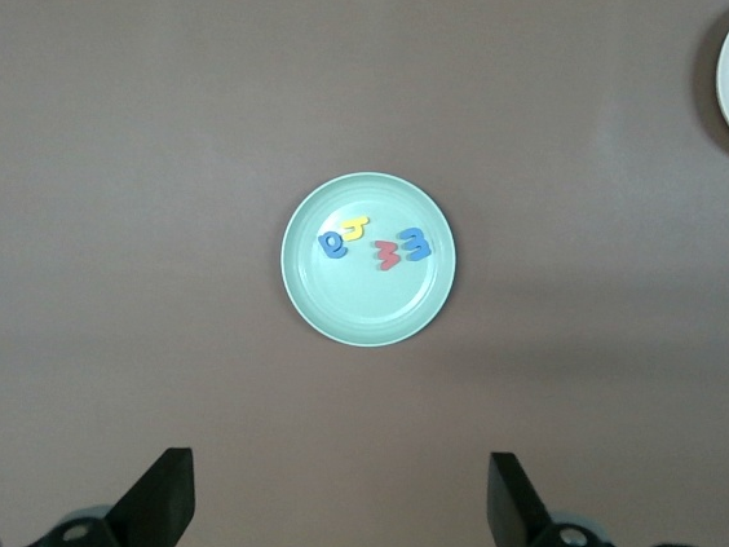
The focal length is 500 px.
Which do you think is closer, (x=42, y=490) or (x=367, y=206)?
(x=367, y=206)

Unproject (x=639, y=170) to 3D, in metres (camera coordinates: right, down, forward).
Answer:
(0.320, -0.121, 0.578)

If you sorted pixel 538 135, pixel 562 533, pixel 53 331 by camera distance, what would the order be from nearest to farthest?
pixel 562 533
pixel 538 135
pixel 53 331

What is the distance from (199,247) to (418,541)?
0.46 metres

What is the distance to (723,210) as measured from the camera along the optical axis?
22.78 inches

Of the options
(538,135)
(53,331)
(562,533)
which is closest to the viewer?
(562,533)

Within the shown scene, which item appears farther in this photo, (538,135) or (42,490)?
(42,490)

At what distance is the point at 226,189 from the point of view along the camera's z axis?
59.7cm

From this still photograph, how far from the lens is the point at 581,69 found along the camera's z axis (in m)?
0.57

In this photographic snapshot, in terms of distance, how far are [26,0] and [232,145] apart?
286 mm

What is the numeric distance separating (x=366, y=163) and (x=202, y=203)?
0.20m

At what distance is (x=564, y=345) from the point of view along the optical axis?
0.60m

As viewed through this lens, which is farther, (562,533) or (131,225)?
(131,225)

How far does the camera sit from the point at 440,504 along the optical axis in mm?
619

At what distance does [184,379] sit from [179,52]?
38.8 centimetres

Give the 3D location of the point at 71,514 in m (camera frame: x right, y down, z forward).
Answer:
(-0.376, 0.309, 0.637)

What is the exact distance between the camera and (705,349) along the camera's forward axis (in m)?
0.59

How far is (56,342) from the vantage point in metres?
0.62

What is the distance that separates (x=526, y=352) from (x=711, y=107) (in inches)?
13.86

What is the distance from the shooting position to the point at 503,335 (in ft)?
1.97

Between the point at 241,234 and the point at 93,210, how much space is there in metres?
0.18

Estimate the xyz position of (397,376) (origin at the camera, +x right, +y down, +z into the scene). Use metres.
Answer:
(0.040, 0.126, 0.608)

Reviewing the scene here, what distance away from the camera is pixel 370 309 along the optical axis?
59.4 centimetres
